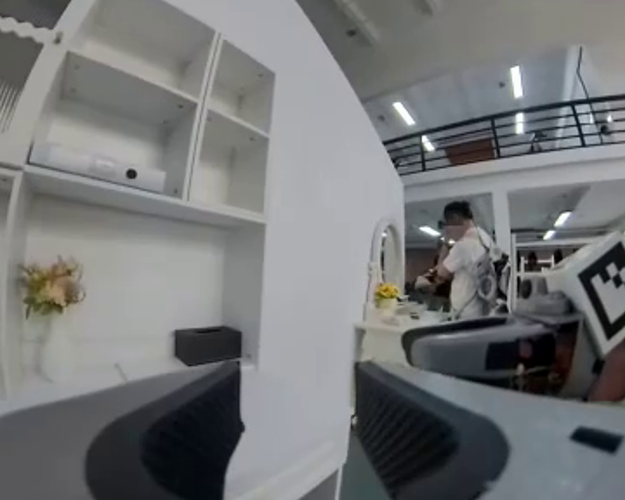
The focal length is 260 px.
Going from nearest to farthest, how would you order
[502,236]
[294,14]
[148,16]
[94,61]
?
[94,61] < [148,16] < [294,14] < [502,236]

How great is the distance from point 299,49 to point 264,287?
1.514m

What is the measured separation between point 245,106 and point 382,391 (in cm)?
120.0

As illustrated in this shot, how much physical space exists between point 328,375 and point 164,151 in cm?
141.1

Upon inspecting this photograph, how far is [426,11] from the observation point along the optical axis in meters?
3.837

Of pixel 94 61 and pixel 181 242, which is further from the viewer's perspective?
pixel 181 242

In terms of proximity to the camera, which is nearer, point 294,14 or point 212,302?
point 212,302

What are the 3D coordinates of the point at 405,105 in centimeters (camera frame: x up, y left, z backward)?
(318.9, -207.9, -514.6)

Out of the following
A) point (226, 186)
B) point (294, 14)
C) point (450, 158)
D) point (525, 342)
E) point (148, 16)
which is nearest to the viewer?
point (525, 342)

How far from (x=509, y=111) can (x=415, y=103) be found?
6.744ft

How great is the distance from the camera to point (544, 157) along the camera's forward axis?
3.116 meters

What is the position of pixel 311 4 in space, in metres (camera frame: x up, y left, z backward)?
(4.646, -0.016, -3.794)

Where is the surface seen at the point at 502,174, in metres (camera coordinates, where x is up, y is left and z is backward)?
(1.147, -2.988, -3.507)

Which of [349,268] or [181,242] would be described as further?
[349,268]

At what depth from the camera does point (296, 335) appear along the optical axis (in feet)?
4.087

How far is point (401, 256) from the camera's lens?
2362 millimetres

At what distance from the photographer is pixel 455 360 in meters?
0.167

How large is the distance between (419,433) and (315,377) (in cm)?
142.7

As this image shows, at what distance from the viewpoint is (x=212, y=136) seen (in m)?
0.885

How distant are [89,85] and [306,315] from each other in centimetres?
128.4

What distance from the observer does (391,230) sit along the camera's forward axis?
2.279m

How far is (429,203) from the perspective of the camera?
4.439 meters

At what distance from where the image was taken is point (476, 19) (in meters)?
3.527
